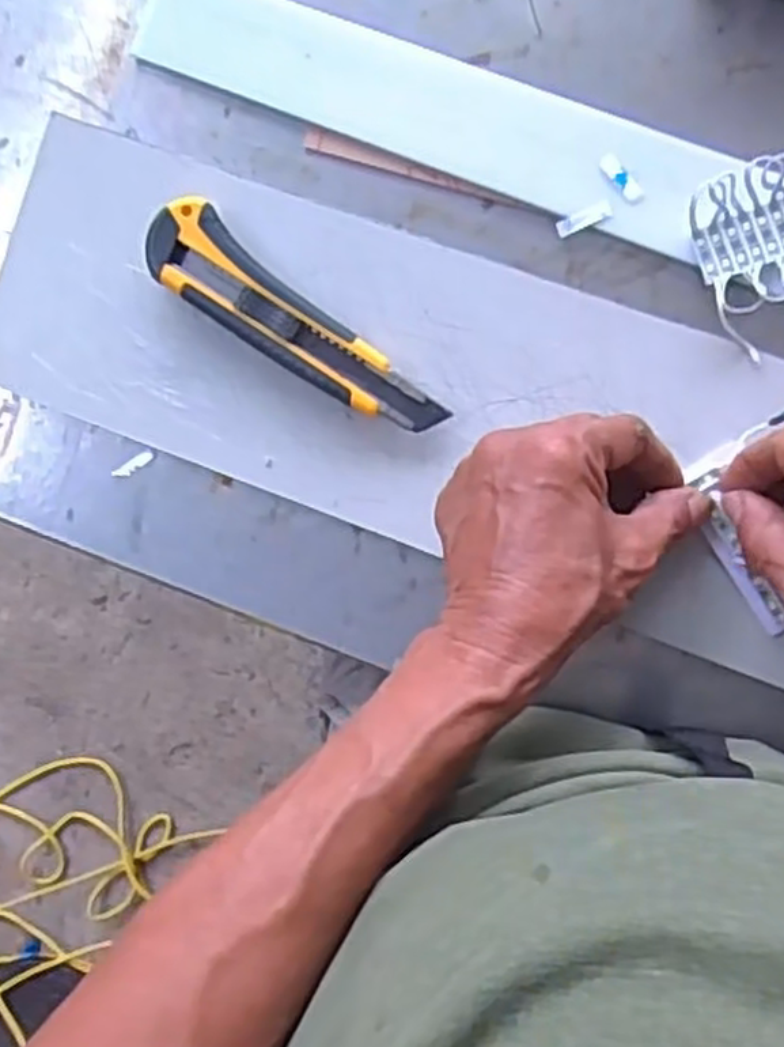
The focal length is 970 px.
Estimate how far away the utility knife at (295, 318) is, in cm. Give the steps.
Opposite edges: (161, 206), (422, 432)
Real size across the view ≈ 16.3 cm
Size in the image = √((422 − 161)² + (432 − 206)²) = 345 px
Distance from the camera = focal length × real size ÷ size in the image = 970 × 16.3 ÷ 345 = 45.8 cm
